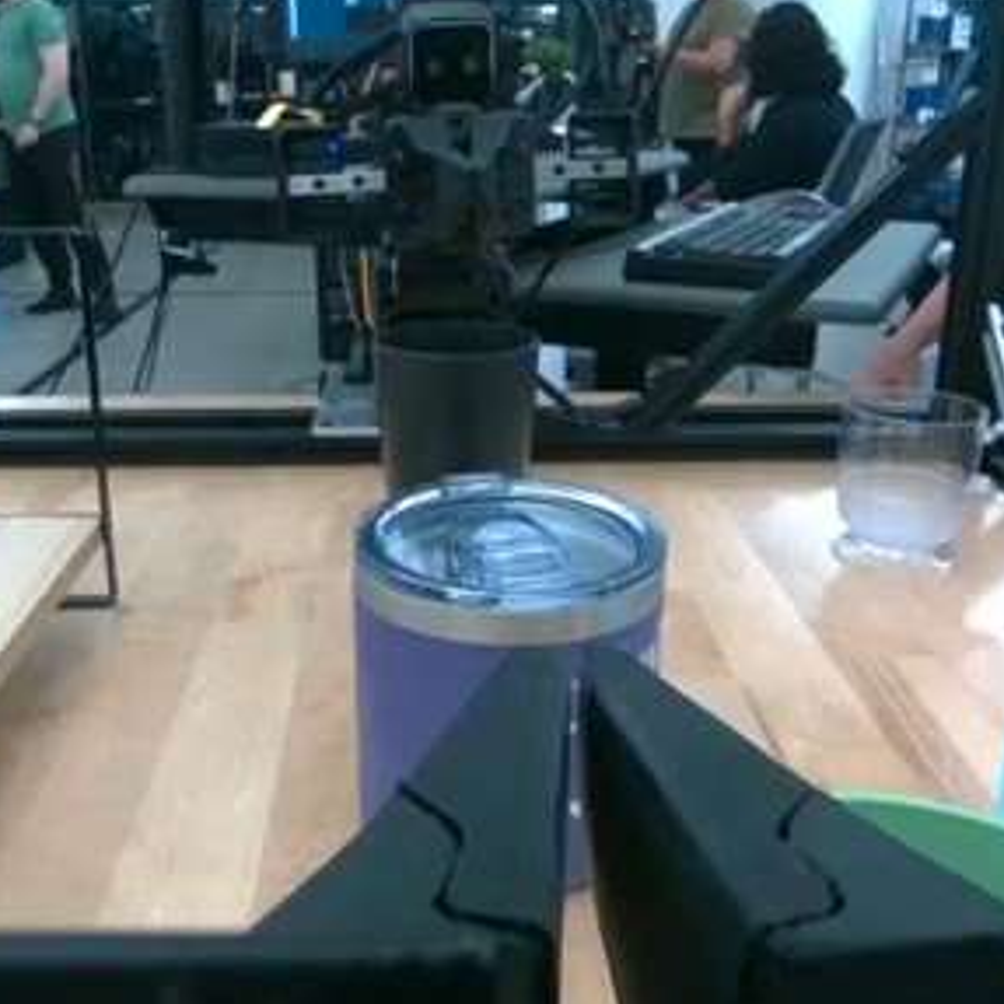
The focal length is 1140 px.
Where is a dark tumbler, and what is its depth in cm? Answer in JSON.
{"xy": [453, 362], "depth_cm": 48.3}
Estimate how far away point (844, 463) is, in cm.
61.2
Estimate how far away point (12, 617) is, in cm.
43.9
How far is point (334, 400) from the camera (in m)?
0.821
